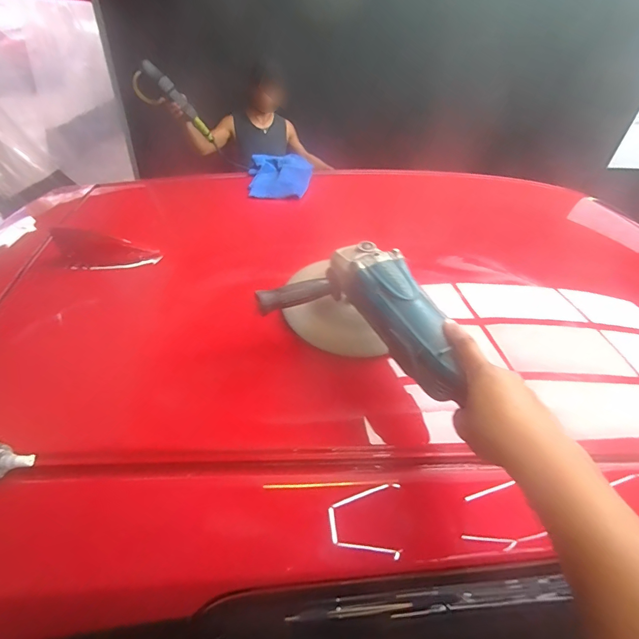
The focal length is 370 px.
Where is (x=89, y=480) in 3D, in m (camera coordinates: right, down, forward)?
(-0.281, 0.197, 0.468)

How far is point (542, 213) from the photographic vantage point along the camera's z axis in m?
2.187

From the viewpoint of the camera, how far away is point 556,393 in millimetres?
1433

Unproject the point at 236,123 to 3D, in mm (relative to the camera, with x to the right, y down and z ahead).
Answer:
(-458, -1085, 2062)

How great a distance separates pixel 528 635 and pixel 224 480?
35.96 inches

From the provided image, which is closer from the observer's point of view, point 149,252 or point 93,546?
point 93,546

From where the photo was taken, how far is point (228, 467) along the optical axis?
0.482 metres

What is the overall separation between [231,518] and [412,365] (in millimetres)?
285

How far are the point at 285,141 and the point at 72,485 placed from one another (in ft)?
7.252

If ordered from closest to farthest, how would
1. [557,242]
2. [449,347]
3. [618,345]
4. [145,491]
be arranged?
1. [449,347]
2. [145,491]
3. [618,345]
4. [557,242]

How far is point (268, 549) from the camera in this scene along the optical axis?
0.441 meters

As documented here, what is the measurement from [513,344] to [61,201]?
1.797 meters

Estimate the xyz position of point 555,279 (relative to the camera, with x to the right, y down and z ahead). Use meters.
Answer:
(1.519, -0.262, 2.373)

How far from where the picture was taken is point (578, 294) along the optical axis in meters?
2.335

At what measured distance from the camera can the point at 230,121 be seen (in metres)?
2.039

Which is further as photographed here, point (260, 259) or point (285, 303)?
point (260, 259)

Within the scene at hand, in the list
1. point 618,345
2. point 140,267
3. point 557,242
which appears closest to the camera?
point 140,267

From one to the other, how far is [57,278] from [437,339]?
26.70 inches

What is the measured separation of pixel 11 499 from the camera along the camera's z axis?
46.0 centimetres

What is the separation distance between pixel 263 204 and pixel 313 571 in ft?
2.520

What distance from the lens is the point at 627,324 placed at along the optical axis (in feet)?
7.124

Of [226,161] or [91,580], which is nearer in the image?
[91,580]

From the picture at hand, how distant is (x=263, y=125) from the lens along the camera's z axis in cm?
213.2
